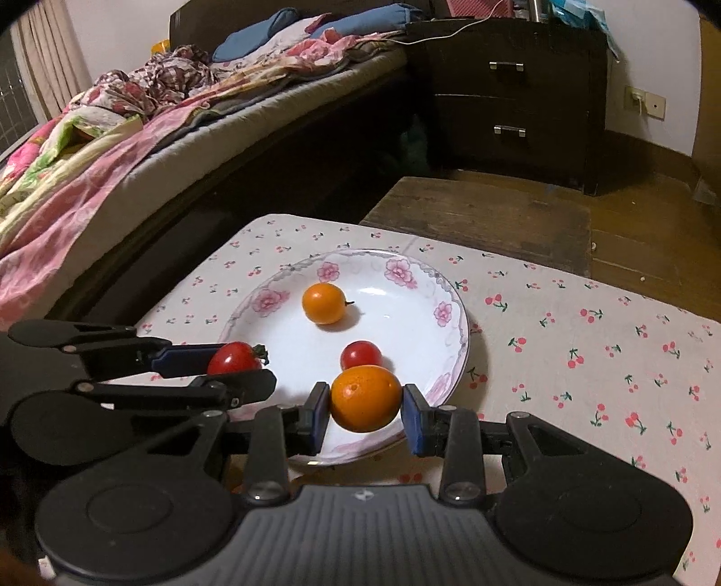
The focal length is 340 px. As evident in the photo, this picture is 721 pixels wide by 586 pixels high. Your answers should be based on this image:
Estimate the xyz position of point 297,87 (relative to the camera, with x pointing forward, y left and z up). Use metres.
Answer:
(0.499, 0.120, 0.409)

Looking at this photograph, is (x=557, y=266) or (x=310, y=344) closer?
(x=310, y=344)

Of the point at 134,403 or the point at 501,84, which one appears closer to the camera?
the point at 134,403

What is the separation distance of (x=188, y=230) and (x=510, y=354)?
0.410 meters

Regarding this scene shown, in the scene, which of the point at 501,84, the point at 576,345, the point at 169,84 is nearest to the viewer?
the point at 576,345

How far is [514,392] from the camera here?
207 mm

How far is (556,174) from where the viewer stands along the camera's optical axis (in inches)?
31.92

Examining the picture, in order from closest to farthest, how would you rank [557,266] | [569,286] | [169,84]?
[569,286], [557,266], [169,84]

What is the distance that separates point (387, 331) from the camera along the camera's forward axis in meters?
0.258

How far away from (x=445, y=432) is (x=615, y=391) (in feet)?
0.573

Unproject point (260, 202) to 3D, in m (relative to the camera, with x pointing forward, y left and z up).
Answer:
(0.501, 0.166, 0.178)

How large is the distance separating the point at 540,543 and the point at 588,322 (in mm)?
237

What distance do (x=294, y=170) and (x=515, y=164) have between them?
2.230 ft

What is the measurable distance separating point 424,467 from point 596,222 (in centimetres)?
84.3

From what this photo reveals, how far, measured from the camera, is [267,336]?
272 mm

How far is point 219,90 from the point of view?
0.453 m

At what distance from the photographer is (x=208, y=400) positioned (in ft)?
0.431

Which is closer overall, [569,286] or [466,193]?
[569,286]

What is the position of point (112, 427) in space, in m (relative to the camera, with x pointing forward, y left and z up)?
(0.084, 0.084, -0.038)

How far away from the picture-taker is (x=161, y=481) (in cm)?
5.2

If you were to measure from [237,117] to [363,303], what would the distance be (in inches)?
14.24

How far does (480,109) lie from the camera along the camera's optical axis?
78.4 centimetres

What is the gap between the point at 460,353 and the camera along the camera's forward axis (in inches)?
7.87
